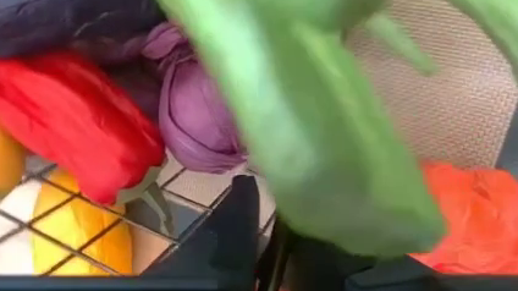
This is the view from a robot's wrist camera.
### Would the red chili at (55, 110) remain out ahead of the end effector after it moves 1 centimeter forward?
yep

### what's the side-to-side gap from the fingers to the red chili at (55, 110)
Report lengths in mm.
68 millimeters to the left

